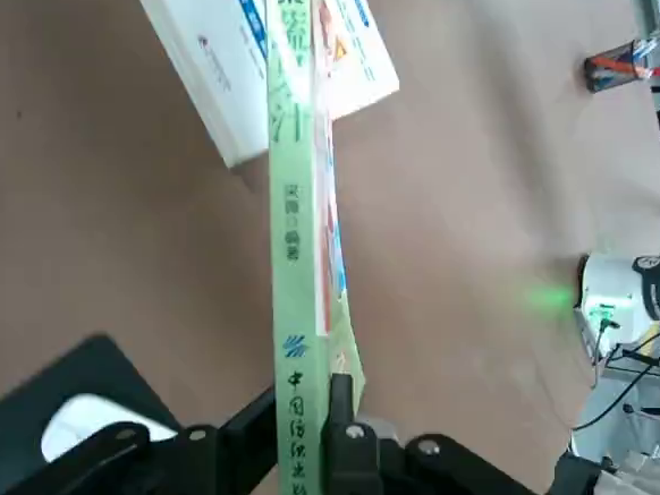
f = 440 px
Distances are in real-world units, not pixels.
Between the point at (177, 25) and the point at (59, 340), the distance is 28 centimetres.
Depth comparison of the point at (104, 177) and the point at (595, 313): the farther is the point at (595, 313).
The real-world distance between the point at (595, 313) and the point at (244, 102) is approximately 79 centimetres.
From the viewpoint of this photo, the point at (244, 102) is 41 centimetres away.
In this image, the depth of the point at (20, 167) is roughly 34 centimetres.
Comparing the point at (500, 291) and the point at (59, 340), the smaller distance from the camera belongs to the point at (59, 340).
As far as I can tell, the point at (177, 25) is 38 centimetres from the camera.
